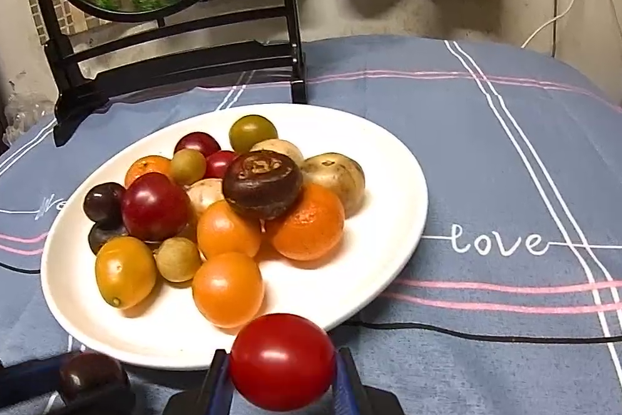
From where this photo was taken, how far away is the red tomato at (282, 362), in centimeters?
10.5 cm
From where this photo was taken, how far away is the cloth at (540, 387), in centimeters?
14.6 cm
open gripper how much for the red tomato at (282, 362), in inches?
1.3 in
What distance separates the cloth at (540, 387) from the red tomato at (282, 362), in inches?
5.2 in
